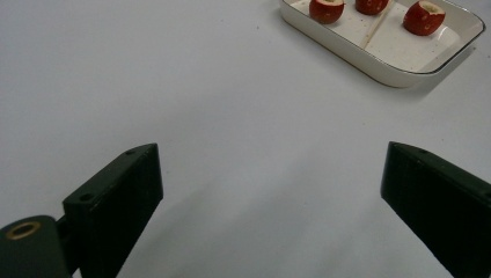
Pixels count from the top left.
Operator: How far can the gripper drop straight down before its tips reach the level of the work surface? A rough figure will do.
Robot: 24 millimeters
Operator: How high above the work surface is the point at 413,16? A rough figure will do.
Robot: 16 millimeters
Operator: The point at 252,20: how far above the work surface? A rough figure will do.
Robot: 0 millimeters
